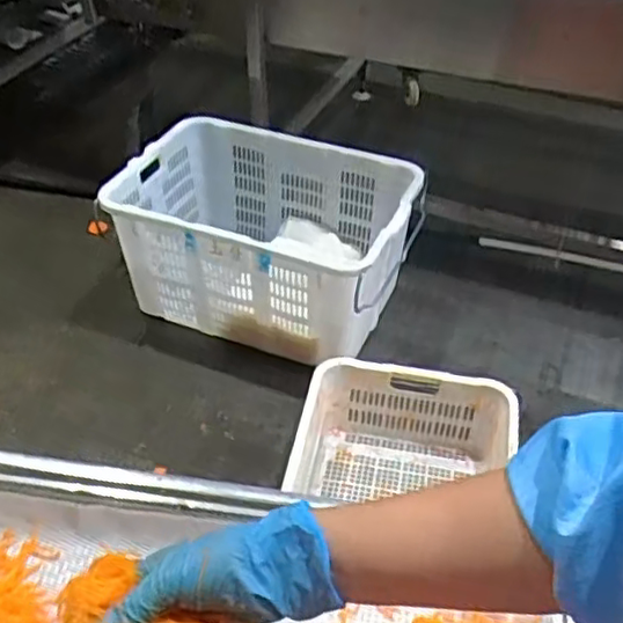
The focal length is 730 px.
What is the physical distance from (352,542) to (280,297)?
1309mm

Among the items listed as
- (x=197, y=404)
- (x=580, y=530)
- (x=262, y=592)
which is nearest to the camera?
(x=580, y=530)

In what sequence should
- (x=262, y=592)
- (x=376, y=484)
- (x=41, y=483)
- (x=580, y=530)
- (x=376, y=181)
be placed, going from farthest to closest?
(x=376, y=181), (x=376, y=484), (x=41, y=483), (x=262, y=592), (x=580, y=530)

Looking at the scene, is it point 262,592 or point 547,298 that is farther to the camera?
point 547,298

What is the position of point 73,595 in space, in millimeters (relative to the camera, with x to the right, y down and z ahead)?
(-143, 170, 425)

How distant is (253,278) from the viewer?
5.561 ft

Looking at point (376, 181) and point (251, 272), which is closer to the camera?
point (251, 272)

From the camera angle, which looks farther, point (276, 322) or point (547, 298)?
point (547, 298)

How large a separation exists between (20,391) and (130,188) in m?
0.615

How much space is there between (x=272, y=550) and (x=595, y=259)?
180.1cm

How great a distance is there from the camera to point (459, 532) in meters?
0.387

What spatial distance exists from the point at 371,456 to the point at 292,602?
124.2 cm

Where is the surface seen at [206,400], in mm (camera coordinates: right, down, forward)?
(-255, 216, 1756)

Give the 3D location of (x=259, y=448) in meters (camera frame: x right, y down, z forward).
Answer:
(-0.124, 0.331, 1.728)

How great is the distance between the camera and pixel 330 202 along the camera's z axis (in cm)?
203.6

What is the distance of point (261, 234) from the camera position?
7.258 ft

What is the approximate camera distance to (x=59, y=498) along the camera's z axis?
2.002 ft

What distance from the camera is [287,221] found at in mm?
2139

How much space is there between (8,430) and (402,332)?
1074 mm

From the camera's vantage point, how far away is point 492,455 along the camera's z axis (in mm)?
1626

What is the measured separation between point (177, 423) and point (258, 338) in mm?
299

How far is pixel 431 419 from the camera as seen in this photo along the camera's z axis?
1623 millimetres

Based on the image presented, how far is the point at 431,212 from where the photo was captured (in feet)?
6.883
